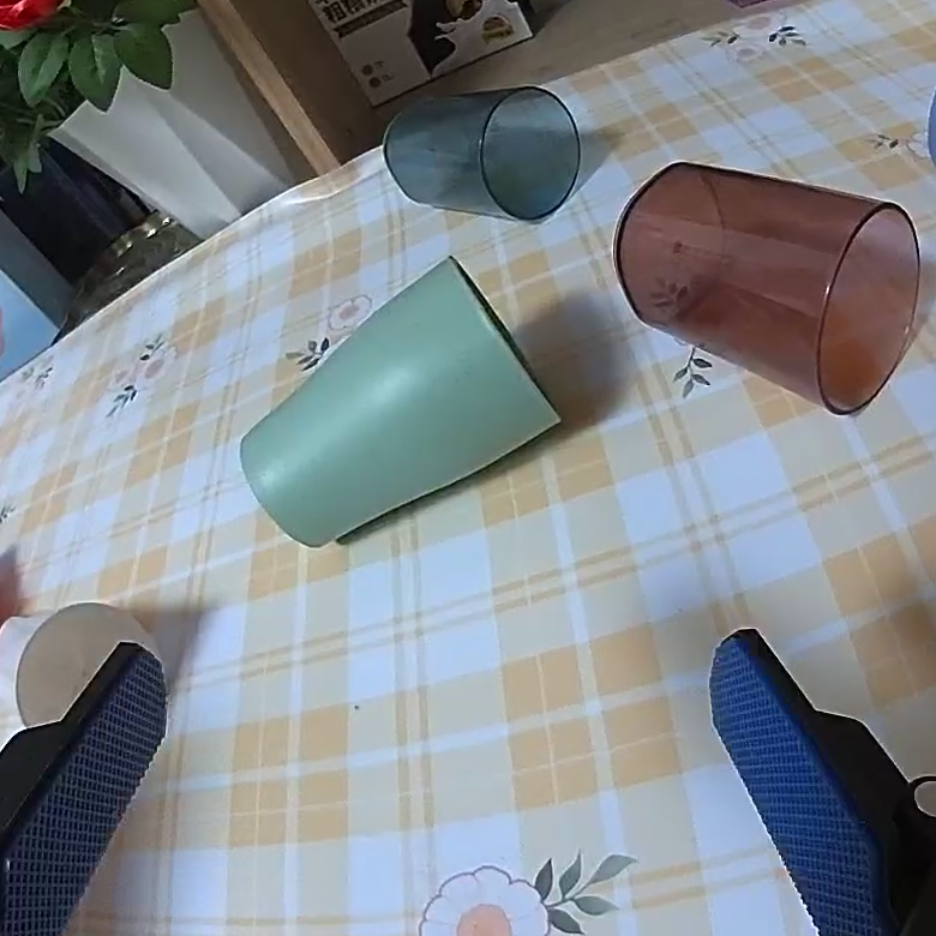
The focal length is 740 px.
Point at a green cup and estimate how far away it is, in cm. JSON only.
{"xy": [426, 397], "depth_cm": 24.4}
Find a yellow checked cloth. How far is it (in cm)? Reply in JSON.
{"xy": [439, 917], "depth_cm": 18.5}
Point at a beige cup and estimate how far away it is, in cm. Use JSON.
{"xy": [46, 657], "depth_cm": 24.6}
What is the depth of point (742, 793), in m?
0.170
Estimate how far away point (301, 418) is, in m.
0.262
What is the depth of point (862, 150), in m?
0.297
